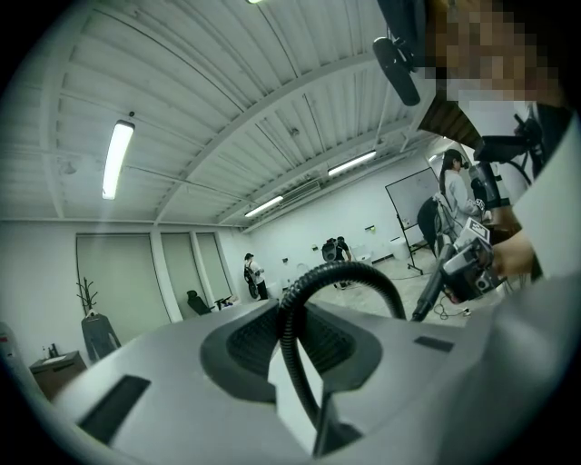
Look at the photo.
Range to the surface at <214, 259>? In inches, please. 139.0in
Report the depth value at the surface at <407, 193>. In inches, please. 79.1in
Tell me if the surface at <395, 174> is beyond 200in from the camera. no
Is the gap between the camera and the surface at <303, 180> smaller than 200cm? no
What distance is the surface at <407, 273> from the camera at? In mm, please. 2091mm
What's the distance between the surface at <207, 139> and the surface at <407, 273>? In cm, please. 392.4cm
